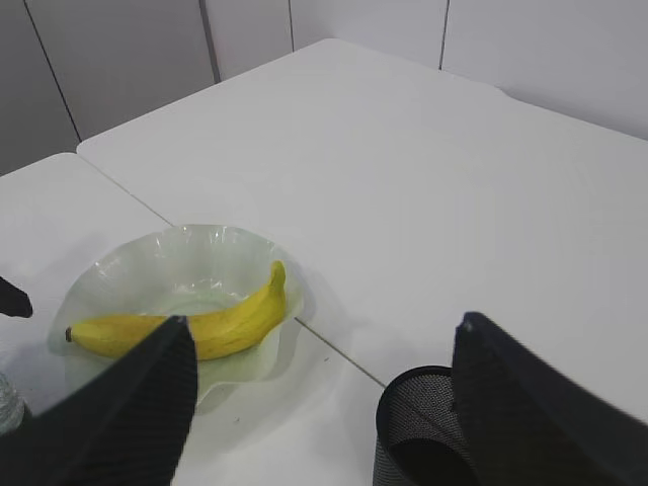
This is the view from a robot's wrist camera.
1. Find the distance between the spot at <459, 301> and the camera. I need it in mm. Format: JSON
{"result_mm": 515}
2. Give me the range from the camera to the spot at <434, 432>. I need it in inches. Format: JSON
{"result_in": 15.0}
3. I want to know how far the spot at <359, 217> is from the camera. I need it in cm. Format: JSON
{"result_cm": 62.8}
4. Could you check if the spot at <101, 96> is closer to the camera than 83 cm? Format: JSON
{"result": false}
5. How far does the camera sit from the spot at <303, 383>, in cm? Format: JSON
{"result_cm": 44.9}
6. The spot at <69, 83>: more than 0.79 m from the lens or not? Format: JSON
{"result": true}
